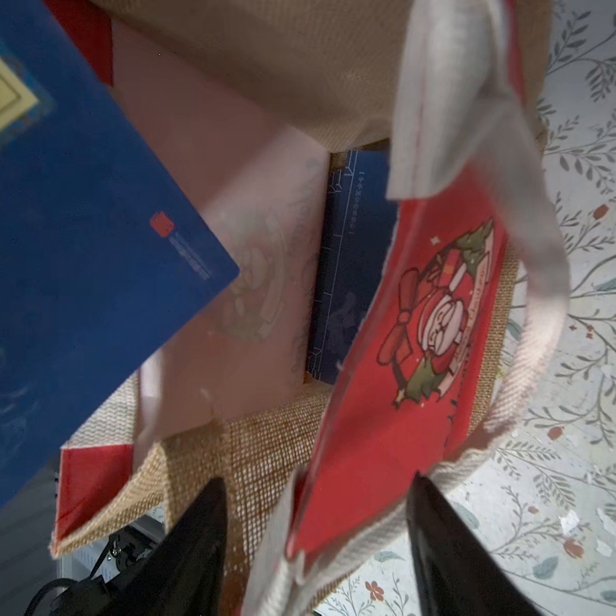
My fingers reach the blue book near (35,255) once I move 8.5 cm left, 5.4 cm up and 3.3 cm forward.
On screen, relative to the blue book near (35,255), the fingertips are lower.
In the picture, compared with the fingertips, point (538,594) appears lower.
